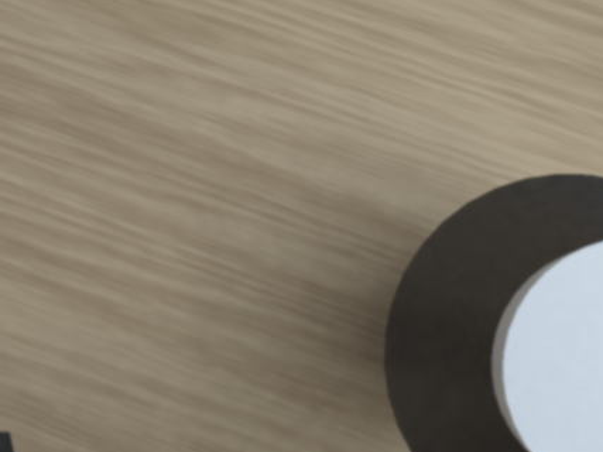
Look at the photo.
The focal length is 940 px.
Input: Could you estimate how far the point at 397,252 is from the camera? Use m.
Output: It's roughly 0.251 m from the lens.
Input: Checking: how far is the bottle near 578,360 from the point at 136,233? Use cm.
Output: approx 17.3 cm
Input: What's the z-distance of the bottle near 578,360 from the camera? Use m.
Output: Somewhere near 0.104 m.
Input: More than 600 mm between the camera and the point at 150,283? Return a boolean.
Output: False
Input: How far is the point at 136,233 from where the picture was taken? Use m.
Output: 0.259 m, roughly.
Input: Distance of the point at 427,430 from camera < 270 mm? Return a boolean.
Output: True
